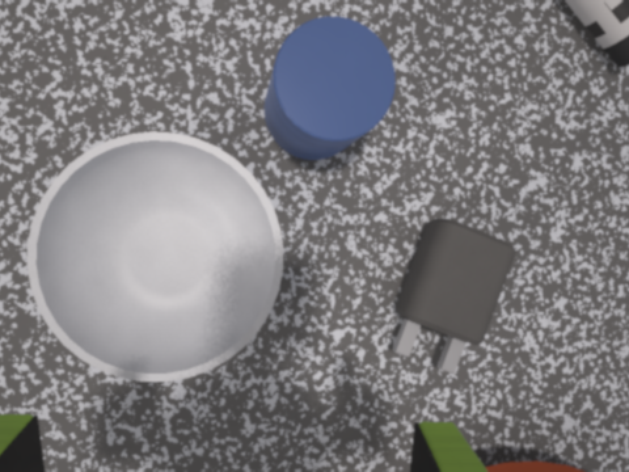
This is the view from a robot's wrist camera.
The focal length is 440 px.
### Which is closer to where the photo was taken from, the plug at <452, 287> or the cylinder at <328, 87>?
the cylinder

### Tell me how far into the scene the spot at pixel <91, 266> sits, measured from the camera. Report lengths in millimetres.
169 mm

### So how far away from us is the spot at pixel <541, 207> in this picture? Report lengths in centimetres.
21.7 cm

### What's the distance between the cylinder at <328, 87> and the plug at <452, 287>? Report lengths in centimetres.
9.5 cm

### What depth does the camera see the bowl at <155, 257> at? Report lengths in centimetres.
17.8 cm

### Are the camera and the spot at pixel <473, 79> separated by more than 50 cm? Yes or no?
no

